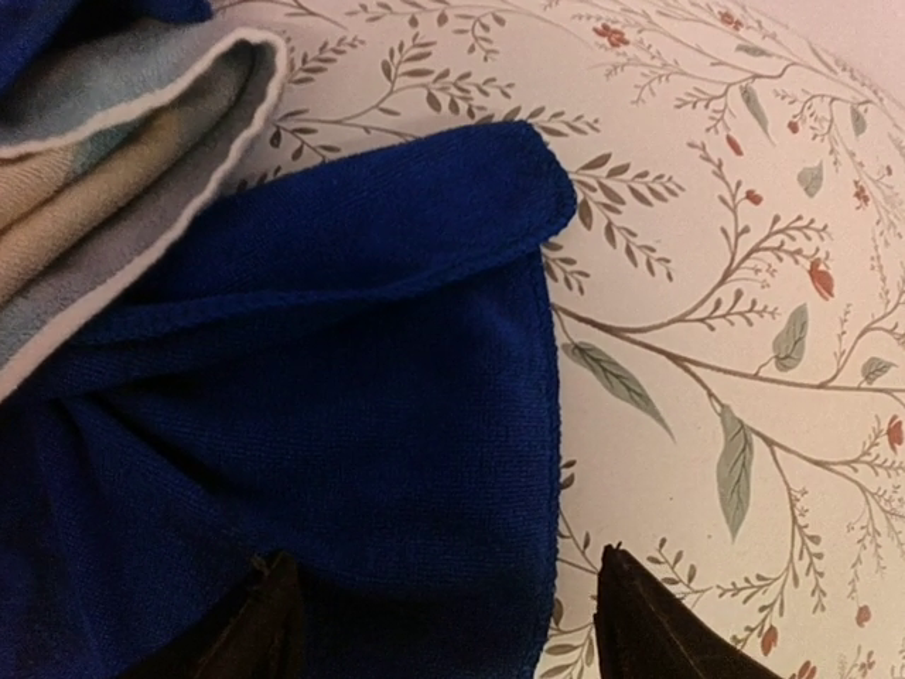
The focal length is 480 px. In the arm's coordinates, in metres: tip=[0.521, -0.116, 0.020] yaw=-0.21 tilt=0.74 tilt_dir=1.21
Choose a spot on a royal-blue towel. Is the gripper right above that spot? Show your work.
Royal-blue towel: pixel (325, 388)
Where the gripper would land: (445, 570)
Gap right in the picture ≈ -0.027 m
Gap up in the picture ≈ 0.041 m
Picture right, in the arm's axes = (cos(yaw), sin(yaw)) = (cos(-0.21), sin(-0.21)) = (0.978, -0.208)
Picture up, in the arm's axes = (-sin(yaw), cos(yaw)) = (0.208, 0.978)
Move = gap right × picture right + gap up × picture up = -0.027 × (0.978, -0.208) + 0.041 × (0.208, 0.978) = (-0.018, 0.046) m
Goal = tip + move = (0.521, -0.116) + (-0.018, 0.046) = (0.503, -0.070) m
Distance to move = √((-0.018)² + 0.046²) = 0.049 m
Lined up (within 0.02 m)? 0.049 ≥ 0.02, so no
